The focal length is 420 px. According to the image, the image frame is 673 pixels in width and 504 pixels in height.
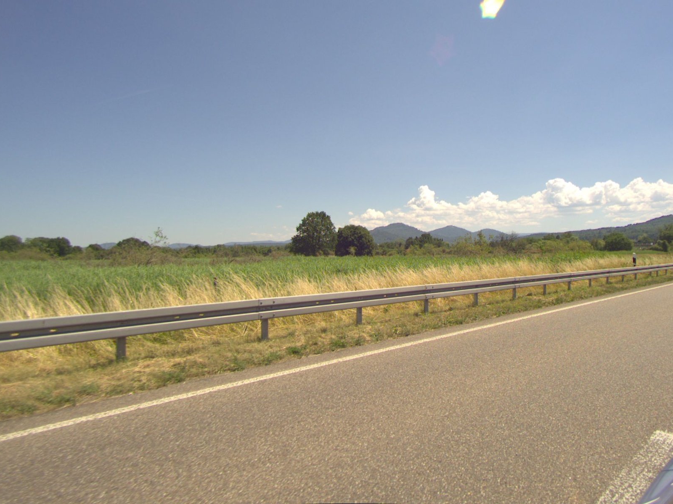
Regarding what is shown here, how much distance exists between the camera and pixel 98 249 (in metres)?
39.6

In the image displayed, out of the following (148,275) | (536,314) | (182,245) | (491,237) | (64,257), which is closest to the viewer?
(536,314)

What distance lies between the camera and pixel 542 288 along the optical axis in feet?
44.3

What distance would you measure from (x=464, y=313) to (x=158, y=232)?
35443mm

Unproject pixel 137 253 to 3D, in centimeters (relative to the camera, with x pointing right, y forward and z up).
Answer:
(-1689, 3635, -15)

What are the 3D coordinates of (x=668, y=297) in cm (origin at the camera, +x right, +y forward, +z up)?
(1021, 1243, -133)

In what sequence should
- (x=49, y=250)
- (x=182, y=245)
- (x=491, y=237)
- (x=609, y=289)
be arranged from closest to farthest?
(x=609, y=289) → (x=49, y=250) → (x=182, y=245) → (x=491, y=237)

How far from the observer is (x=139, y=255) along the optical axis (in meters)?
39.8

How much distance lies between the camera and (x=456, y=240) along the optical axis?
6399 centimetres

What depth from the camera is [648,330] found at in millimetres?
7392

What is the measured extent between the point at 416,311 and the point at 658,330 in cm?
441

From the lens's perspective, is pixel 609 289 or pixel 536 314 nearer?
pixel 536 314

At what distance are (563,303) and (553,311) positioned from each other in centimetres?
194

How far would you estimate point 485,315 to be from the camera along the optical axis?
909 cm

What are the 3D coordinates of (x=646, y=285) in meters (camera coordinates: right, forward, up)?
(12.41, 16.22, -1.29)

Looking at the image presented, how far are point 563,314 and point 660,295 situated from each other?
6381 millimetres

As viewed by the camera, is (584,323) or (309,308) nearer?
(309,308)

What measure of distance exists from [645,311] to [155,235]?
37.7 metres

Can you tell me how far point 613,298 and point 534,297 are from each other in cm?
281

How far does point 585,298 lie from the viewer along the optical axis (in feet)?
39.5

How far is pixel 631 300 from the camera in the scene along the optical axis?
38.1 feet

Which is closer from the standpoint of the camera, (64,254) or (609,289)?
(609,289)

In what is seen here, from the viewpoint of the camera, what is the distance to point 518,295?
11720 mm
